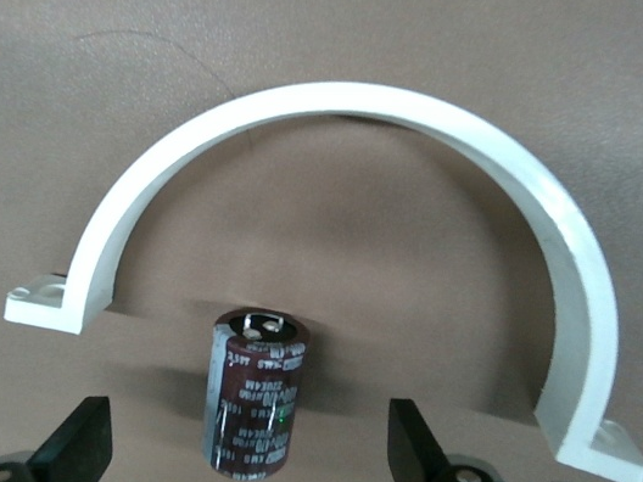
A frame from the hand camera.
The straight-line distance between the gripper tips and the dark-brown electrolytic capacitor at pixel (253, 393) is 32 mm.
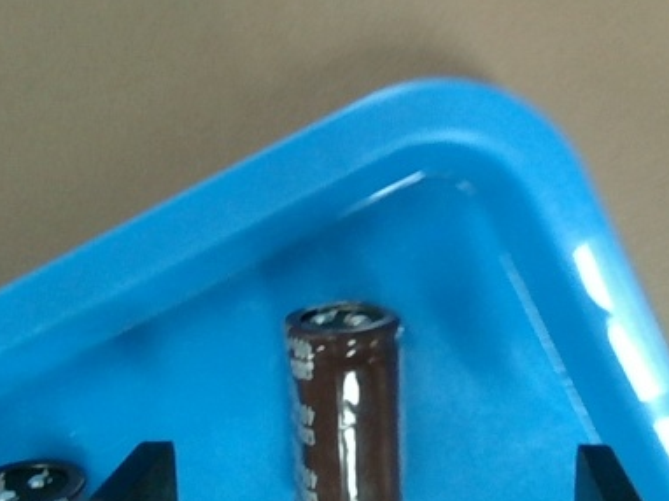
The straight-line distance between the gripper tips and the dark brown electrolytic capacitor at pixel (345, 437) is 13 mm.
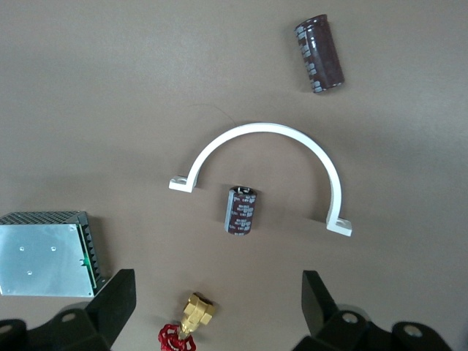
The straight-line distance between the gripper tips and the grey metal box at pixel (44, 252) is 274 mm.
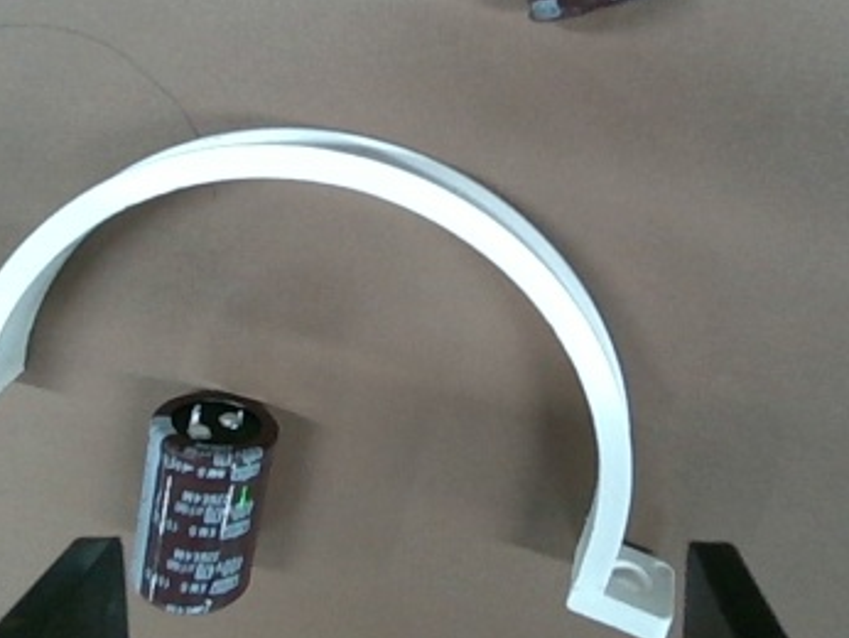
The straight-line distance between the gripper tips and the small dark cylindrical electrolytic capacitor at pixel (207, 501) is 75 mm.
